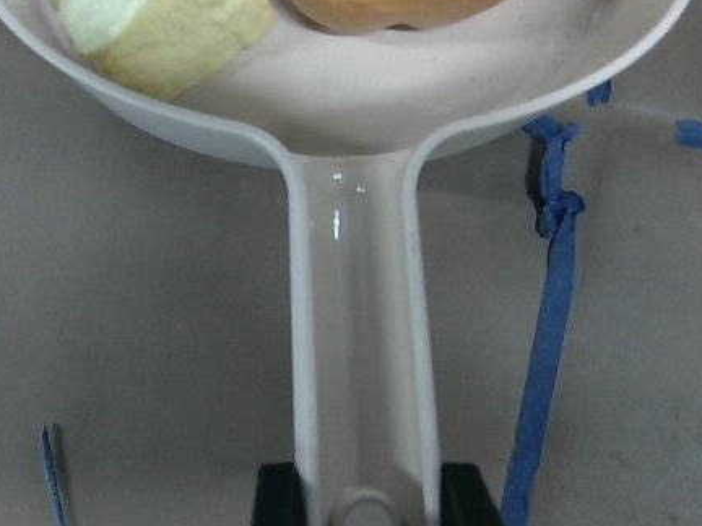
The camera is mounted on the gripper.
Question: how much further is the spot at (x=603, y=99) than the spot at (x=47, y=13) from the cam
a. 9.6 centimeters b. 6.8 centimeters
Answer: b

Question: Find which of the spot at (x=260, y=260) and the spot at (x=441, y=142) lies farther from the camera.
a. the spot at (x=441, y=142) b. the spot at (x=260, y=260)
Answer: b

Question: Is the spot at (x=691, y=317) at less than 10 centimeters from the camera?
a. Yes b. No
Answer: b

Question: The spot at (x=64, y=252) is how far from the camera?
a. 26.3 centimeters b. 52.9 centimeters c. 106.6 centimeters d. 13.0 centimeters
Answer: a

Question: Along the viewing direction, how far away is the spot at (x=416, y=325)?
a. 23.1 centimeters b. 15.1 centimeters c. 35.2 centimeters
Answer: b

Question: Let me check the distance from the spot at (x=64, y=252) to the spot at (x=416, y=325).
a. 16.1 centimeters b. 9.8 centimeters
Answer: a

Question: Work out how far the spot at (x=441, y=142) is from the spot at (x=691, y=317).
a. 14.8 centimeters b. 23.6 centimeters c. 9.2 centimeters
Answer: a

